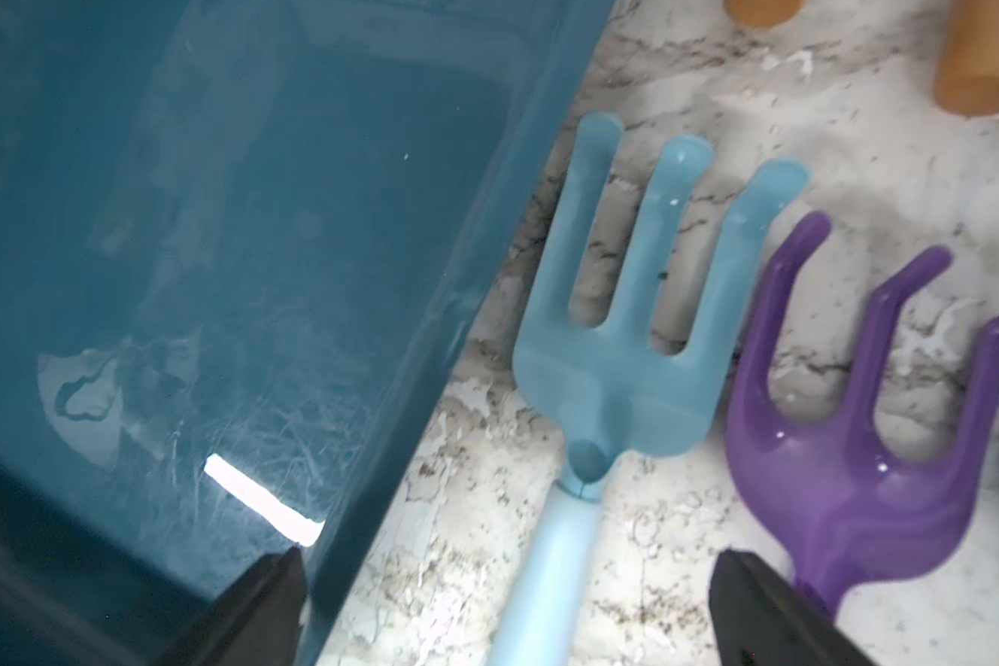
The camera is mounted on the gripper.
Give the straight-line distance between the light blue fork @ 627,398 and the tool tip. Approximately 7.7 centimeters.
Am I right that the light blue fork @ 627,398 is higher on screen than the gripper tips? Yes.
